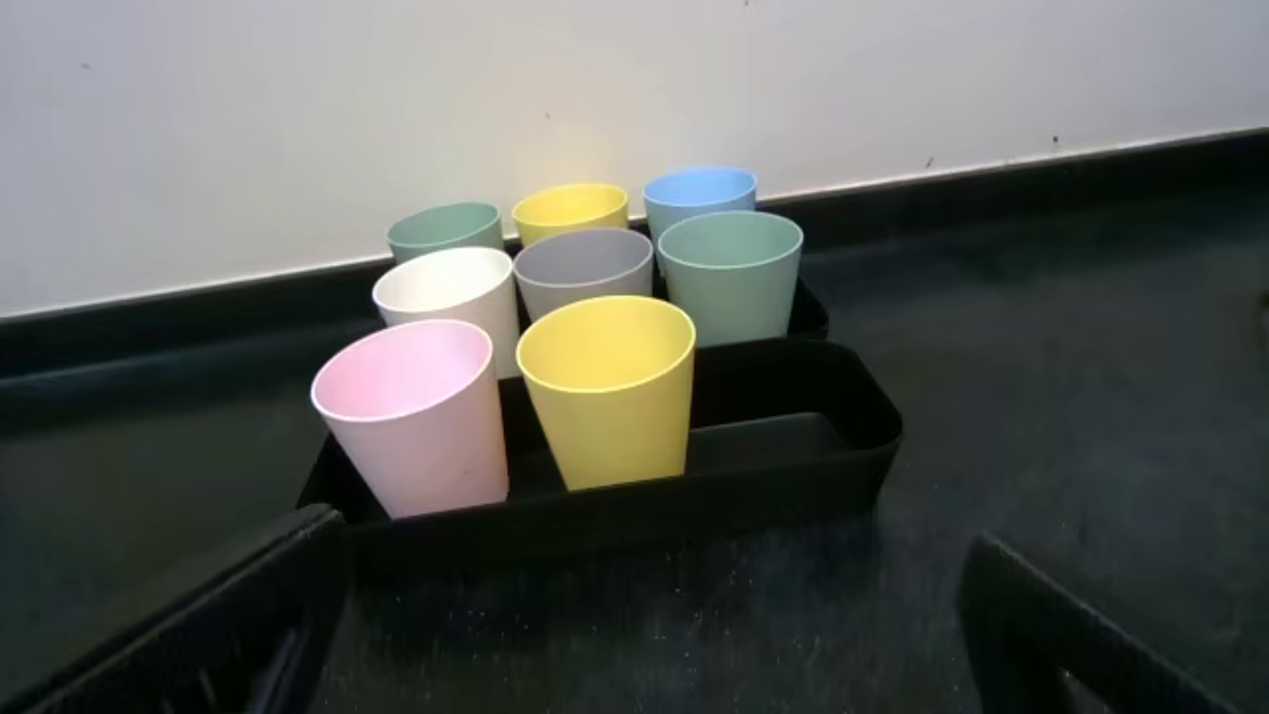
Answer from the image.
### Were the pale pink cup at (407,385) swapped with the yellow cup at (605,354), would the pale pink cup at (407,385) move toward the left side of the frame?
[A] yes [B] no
B

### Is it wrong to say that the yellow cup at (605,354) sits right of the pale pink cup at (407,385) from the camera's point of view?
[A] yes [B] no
B

